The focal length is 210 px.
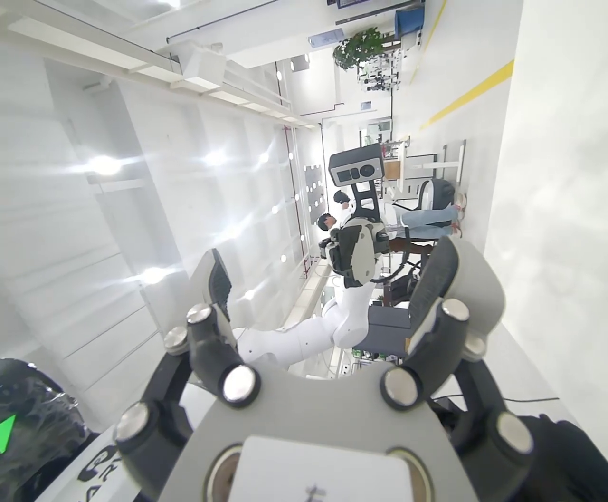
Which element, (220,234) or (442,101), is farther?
(220,234)

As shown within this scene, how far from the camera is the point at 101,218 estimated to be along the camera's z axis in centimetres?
338.6

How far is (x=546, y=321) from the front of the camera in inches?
11.31

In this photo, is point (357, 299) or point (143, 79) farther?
point (143, 79)

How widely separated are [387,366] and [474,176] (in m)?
2.552

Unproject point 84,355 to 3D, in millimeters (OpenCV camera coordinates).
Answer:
(-3384, 1714, 3008)

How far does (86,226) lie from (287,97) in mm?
5886

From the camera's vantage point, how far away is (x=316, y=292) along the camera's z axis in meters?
6.703

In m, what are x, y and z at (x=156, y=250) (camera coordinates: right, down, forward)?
(-3.018, 0.278, 3.836)

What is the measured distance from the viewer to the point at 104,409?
10.223 feet

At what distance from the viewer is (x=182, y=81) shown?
14.111 ft

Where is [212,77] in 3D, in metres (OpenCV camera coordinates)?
(-2.204, -3.164, 4.253)

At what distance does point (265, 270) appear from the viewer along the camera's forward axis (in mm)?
5842

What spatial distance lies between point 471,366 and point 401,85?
6879 millimetres

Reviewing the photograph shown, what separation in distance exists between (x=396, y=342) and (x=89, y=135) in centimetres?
642.0

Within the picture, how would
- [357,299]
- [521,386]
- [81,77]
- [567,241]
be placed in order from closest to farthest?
1. [567,241]
2. [357,299]
3. [521,386]
4. [81,77]

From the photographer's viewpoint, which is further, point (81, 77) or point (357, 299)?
point (81, 77)

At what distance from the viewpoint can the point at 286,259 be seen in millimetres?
6568

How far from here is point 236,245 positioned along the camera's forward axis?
509.7 centimetres

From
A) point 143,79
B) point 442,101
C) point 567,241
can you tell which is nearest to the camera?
point 567,241

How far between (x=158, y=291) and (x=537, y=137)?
4.860 meters

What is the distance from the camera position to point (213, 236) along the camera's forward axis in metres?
4.616

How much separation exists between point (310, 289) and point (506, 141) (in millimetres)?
6737
